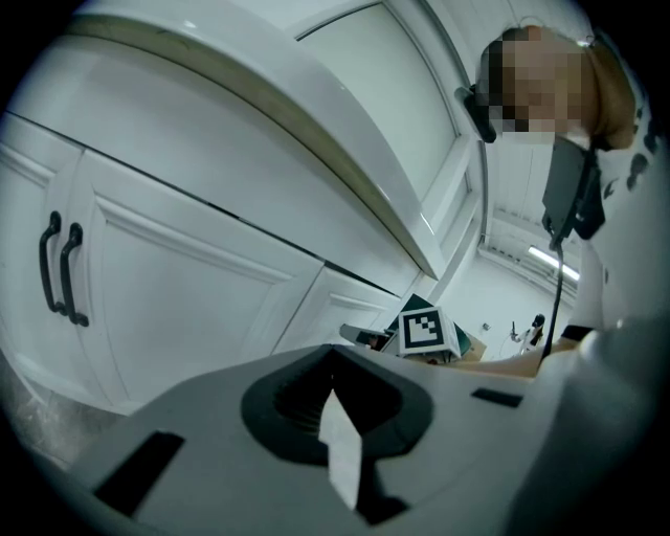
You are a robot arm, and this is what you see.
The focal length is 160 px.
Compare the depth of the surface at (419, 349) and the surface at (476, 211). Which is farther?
The surface at (476, 211).
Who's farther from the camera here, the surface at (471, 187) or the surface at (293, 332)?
The surface at (471, 187).
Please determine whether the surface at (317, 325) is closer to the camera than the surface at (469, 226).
Yes.
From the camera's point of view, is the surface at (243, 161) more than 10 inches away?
No.
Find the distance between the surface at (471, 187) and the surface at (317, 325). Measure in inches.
About 114.8 inches.
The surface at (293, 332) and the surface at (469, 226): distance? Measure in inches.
About 139.2 inches.
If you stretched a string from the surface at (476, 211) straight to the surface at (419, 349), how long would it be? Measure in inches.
About 129.5 inches.
